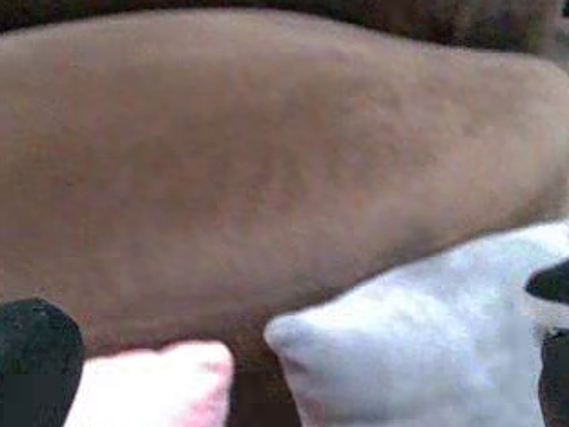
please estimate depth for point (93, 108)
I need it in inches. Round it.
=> 20 inches
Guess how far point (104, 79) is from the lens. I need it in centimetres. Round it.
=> 55 centimetres
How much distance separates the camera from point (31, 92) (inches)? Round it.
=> 21 inches
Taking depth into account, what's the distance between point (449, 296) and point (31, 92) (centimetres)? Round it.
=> 33 centimetres
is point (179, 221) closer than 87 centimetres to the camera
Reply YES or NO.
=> YES
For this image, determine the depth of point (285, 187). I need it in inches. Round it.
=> 17 inches
